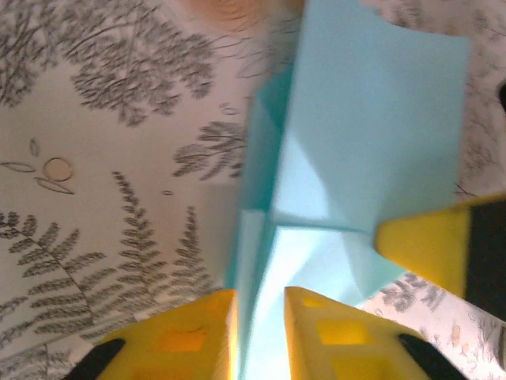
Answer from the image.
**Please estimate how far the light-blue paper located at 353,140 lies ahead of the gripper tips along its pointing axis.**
Around 67 mm forward.

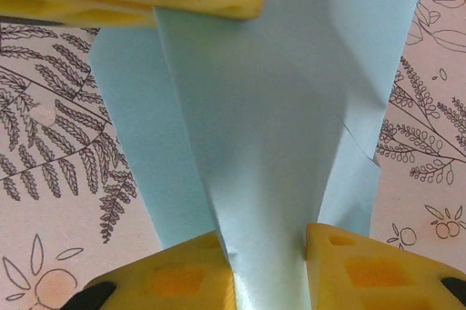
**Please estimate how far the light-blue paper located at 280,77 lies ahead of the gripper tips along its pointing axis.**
Around 26 mm forward.

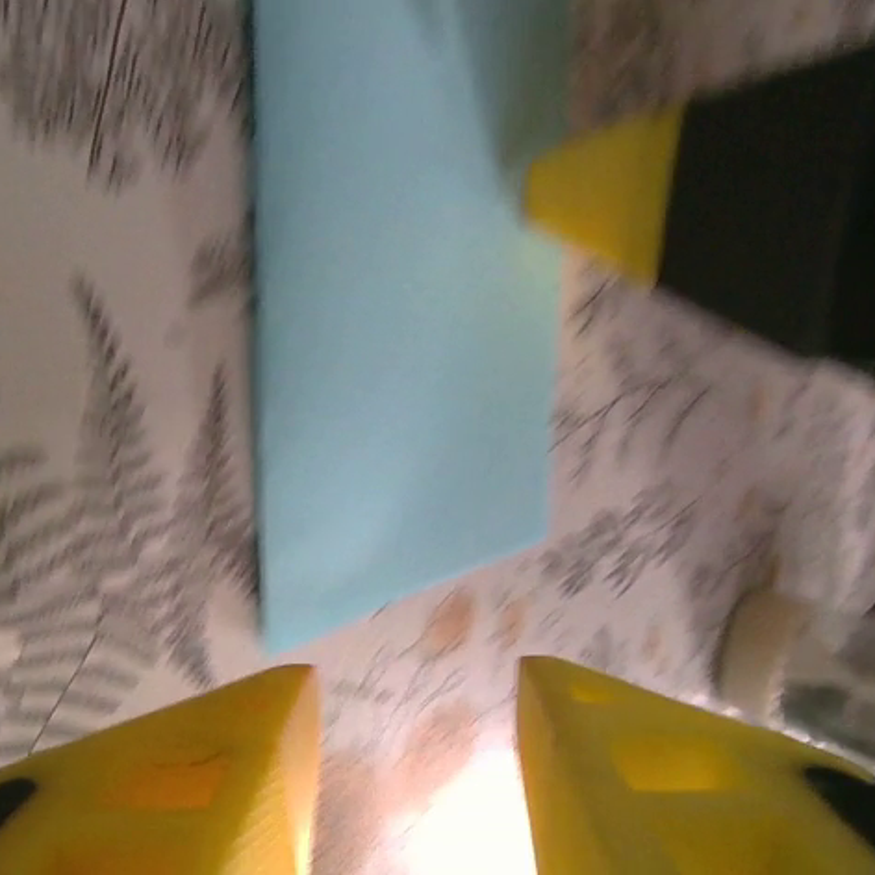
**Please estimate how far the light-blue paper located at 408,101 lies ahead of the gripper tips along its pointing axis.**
Around 93 mm forward.

